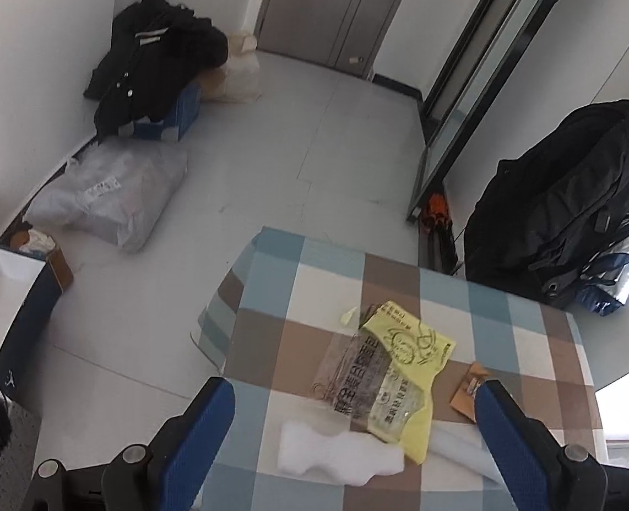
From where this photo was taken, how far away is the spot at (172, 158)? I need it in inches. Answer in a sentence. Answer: In this image, the depth of the spot at (172, 158) is roughly 35.7 in.
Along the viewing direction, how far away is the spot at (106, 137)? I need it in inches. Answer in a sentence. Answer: The spot at (106, 137) sits 34.1 in from the camera.
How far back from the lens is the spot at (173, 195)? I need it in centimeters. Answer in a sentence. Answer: Measured from the camera, the spot at (173, 195) is 93.8 cm away.
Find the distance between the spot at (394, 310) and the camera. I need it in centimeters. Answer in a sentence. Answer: Looking through the camera, the spot at (394, 310) is about 30.2 cm away.
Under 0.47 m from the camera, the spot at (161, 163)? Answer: no
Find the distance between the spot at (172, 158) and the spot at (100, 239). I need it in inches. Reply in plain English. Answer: Straight-line distance, the spot at (172, 158) to the spot at (100, 239): 12.1 in.
